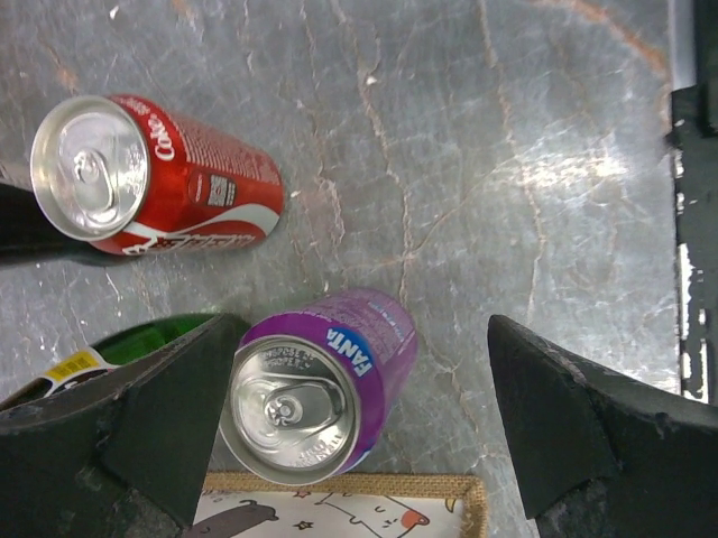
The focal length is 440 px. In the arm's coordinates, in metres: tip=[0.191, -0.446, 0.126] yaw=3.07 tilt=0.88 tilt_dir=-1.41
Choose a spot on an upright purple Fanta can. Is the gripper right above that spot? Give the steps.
Upright purple Fanta can: pixel (309, 397)
Where the gripper would land: (411, 295)
Error right in the picture ≈ -0.015 m
Error up in the picture ≈ -0.024 m
Picture right, in the arm's axes = (cos(yaw), sin(yaw)) = (cos(3.07), sin(3.07)) = (-0.997, 0.072)
Picture up, in the arm's axes = (-sin(yaw), cos(yaw)) = (-0.072, -0.997)
Move = error right · picture right + error up · picture up = -0.015 · (-0.997, 0.072) + (-0.024) · (-0.072, -0.997) = (0.017, 0.023) m
Target = tip + move = (0.191, -0.446) + (0.017, 0.023) = (0.208, -0.423) m
Length of the move = √(0.017² + 0.023²) = 0.029 m
Lined up (within 0.02 m)? 0.029 ≥ 0.02, so no
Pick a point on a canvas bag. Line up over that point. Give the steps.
Canvas bag: pixel (338, 508)
Where the gripper would land: (411, 295)
Error right in the picture ≈ -0.037 m
Error up in the picture ≈ -0.118 m
Picture right, in the arm's axes = (cos(yaw), sin(yaw)) = (cos(3.07), sin(3.07)) = (-0.997, 0.072)
Picture up, in the arm's axes = (-sin(yaw), cos(yaw)) = (-0.072, -0.997)
Move = error right · picture right + error up · picture up = -0.037 · (-0.997, 0.072) + (-0.118) · (-0.072, -0.997) = (0.045, 0.115) m
Target = tip + move = (0.191, -0.446) + (0.045, 0.115) = (0.236, -0.331) m
Length of the move = √(0.045² + 0.115²) = 0.123 m
Lined up already (within 0.02 m)? 0.123 ≥ 0.02, so no
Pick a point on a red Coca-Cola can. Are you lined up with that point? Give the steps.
Red Coca-Cola can: pixel (147, 173)
Where the gripper would land: (411, 295)
Error right in the picture ≈ -0.078 m
Error up in the picture ≈ 0.055 m
Picture right, in the arm's axes = (cos(yaw), sin(yaw)) = (cos(3.07), sin(3.07)) = (-0.997, 0.072)
Picture up, in the arm's axes = (-sin(yaw), cos(yaw)) = (-0.072, -0.997)
Move = error right · picture right + error up · picture up = -0.078 · (-0.997, 0.072) + 0.055 · (-0.072, -0.997) = (0.074, -0.060) m
Target = tip + move = (0.191, -0.446) + (0.074, -0.060) = (0.265, -0.506) m
Length of the move = √(0.074² + (-0.060)²) = 0.095 m
Lined up (within 0.02 m)? 0.095 ≥ 0.02, so no
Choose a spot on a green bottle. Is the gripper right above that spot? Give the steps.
Green bottle: pixel (158, 334)
Where the gripper would land: (411, 295)
Error right in the picture ≈ -0.112 m
Error up in the picture ≈ -0.014 m
Picture right, in the arm's axes = (cos(yaw), sin(yaw)) = (cos(3.07), sin(3.07)) = (-0.997, 0.072)
Picture up, in the arm's axes = (-sin(yaw), cos(yaw)) = (-0.072, -0.997)
Move = error right · picture right + error up · picture up = -0.112 · (-0.997, 0.072) + (-0.014) · (-0.072, -0.997) = (0.113, 0.006) m
Target = tip + move = (0.191, -0.446) + (0.113, 0.006) = (0.304, -0.440) m
Length of the move = √(0.113² + 0.006²) = 0.113 m
Lined up (within 0.02 m)? 0.113 ≥ 0.02, so no
